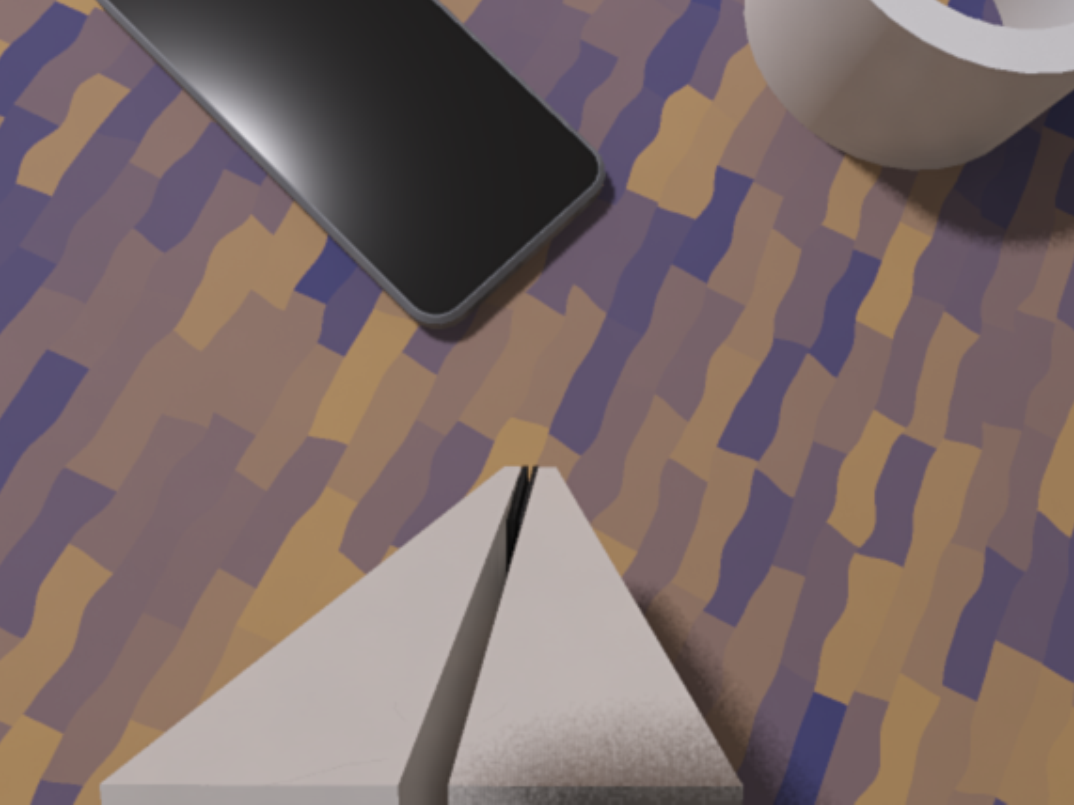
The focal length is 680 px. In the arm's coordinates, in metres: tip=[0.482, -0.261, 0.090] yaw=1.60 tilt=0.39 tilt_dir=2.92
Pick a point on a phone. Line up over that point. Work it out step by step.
Phone: at (352, 93)
Going straight down, the gripper lands at: (526, 505)
Error right in the image: about -0.050 m
Error up in the image: about 0.109 m
Image right, in the arm's axes = (cos(yaw), sin(yaw)) = (cos(1.60), sin(1.60)) = (-0.029, 1.000)
Image up, in the arm's axes = (-sin(yaw), cos(yaw)) = (-1.000, -0.029)
Move = error right * image right + error up * image up = -0.050 * (-0.029, 1.000) + 0.109 * (-1.000, -0.029) = (-0.108, -0.053) m
Goal = tip + move = (0.482, -0.261) + (-0.108, -0.053) = (0.374, -0.314) m
Distance to move = sqrt((-0.108)^2 + (-0.053)^2) = 0.120 m
Lined up already (within 0.02 m)? 0.120 >= 0.02, so no
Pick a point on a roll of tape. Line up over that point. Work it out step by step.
Roll of tape: at (928, 57)
Going straight down, the gripper lands at: (526, 505)
Error right in the image: about 0.092 m
Error up in the image: about 0.105 m
Image right, in the arm's axes = (cos(yaw), sin(yaw)) = (cos(1.60), sin(1.60)) = (-0.029, 1.000)
Image up, in the arm's axes = (-sin(yaw), cos(yaw)) = (-1.000, -0.029)
Move = error right * image right + error up * image up = 0.092 * (-0.029, 1.000) + 0.105 * (-1.000, -0.029) = (-0.108, 0.089) m
Goal = tip + move = (0.482, -0.261) + (-0.108, 0.089) = (0.374, -0.172) m
Distance to move = sqrt((-0.108)^2 + 0.089^2) = 0.140 m
Lined up already (within 0.02 m)? 0.140 >= 0.02, so no
